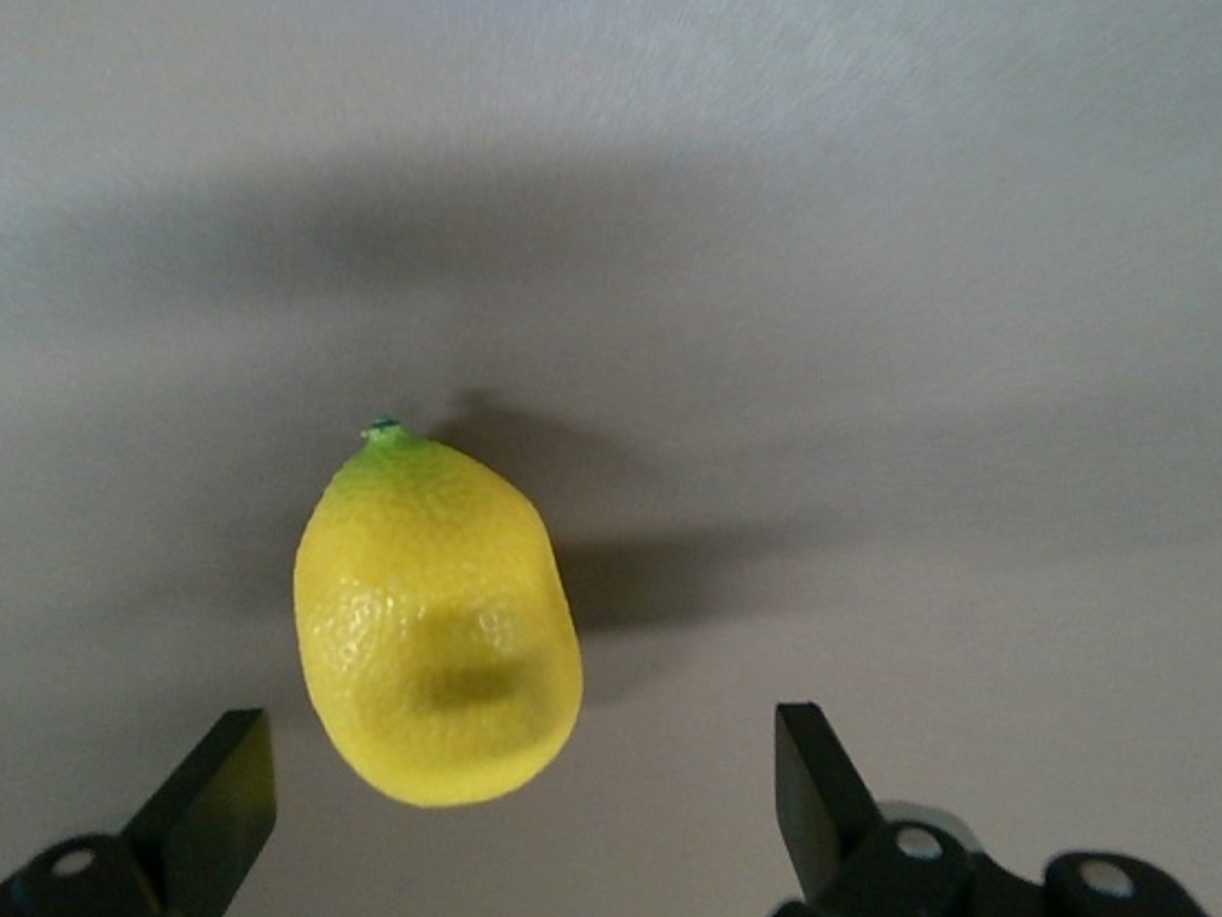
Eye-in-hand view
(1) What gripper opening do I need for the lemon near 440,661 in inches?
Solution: about 2.3 inches
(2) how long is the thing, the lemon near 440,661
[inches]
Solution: about 3.6 inches
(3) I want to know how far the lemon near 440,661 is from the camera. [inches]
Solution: about 6.9 inches
